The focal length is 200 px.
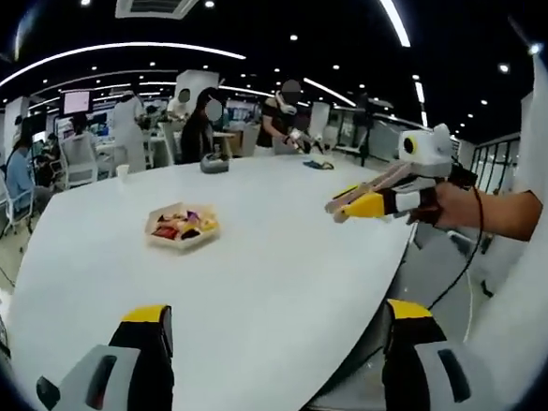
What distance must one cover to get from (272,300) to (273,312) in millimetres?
23

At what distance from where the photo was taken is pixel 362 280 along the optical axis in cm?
38.1

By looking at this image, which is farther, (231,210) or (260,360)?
(231,210)

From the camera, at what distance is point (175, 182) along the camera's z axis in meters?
0.61

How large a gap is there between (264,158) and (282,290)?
84.4cm

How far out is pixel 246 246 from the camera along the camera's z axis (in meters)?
0.41

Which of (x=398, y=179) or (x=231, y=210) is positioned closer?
(x=398, y=179)

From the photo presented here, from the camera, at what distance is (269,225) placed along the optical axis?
1.654 ft

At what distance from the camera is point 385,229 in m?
0.61

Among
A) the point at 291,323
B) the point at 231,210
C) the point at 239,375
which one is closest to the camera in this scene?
the point at 239,375

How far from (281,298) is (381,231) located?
45.2cm

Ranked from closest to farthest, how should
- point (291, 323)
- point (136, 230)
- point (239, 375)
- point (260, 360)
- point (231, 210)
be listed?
point (239, 375), point (260, 360), point (291, 323), point (136, 230), point (231, 210)

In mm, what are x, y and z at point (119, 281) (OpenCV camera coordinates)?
(-269, 128, 248)

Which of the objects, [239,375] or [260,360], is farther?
[260,360]

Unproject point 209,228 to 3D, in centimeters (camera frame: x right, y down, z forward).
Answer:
(-13.5, 4.8, 39.8)

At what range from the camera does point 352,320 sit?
285 millimetres

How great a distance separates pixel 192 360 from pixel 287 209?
47.8 centimetres

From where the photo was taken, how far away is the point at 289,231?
0.50m

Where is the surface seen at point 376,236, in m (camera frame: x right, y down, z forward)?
(0.321, 0.095, 0.561)

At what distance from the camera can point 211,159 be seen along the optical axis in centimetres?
73.3

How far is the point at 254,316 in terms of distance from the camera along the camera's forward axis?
10.63 inches

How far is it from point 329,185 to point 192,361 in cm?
83.3

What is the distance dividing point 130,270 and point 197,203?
280 millimetres
